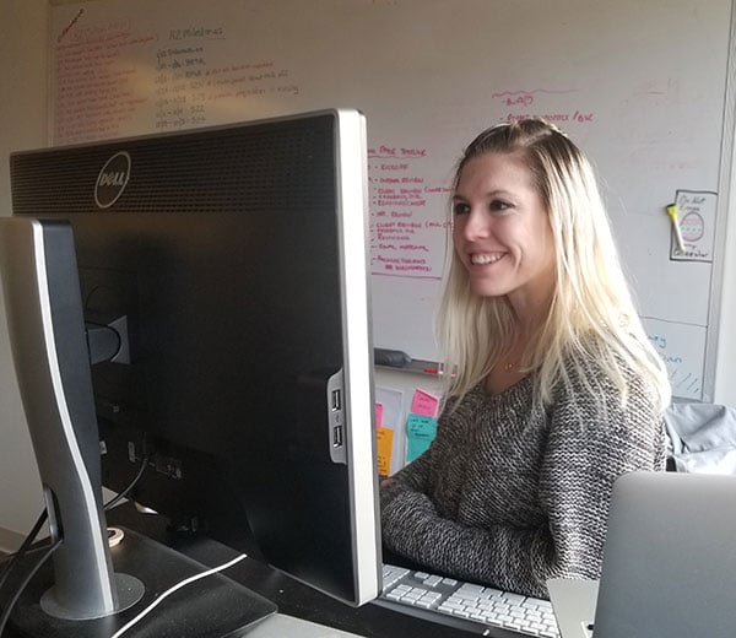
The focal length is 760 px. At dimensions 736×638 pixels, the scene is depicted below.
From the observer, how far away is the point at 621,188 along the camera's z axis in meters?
1.95

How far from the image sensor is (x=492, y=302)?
1.55 m

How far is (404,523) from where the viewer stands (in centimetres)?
118

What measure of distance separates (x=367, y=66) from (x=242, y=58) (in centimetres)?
50

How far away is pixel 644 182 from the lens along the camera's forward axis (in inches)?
75.5

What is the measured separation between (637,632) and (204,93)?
2.49m

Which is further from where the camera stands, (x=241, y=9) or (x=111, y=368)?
(x=241, y=9)

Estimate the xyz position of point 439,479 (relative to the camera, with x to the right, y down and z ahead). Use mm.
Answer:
(129, 288, 1375)

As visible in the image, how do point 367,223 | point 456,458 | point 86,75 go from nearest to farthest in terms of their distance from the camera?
point 367,223, point 456,458, point 86,75

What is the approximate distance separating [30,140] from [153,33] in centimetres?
76

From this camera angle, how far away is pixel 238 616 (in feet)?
2.76

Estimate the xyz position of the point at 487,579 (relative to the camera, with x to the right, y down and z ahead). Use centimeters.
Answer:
(17, 37, 108)

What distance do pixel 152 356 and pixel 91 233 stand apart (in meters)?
0.18

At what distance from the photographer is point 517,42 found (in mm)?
2049

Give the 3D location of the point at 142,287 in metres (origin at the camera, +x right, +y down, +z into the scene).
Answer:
(-0.24, -0.03, 0.82)

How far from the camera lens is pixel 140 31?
2.79m

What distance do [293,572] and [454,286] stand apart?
3.10 ft

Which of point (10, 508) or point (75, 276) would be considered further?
point (10, 508)

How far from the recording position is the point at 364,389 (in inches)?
25.3

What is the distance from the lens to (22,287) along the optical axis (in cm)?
76

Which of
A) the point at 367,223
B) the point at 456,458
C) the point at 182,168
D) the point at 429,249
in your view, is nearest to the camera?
the point at 367,223

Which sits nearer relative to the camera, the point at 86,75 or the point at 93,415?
the point at 93,415

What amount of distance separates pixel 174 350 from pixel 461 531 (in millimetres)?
566
